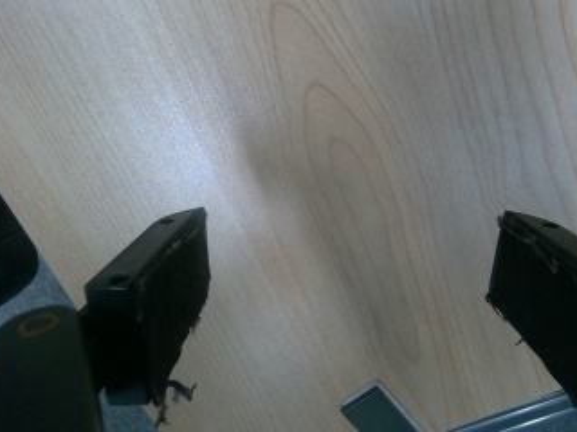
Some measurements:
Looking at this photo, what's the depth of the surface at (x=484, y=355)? 6.6 inches
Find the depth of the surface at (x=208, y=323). 6.6 inches
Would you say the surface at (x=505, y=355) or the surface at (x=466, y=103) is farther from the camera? the surface at (x=505, y=355)
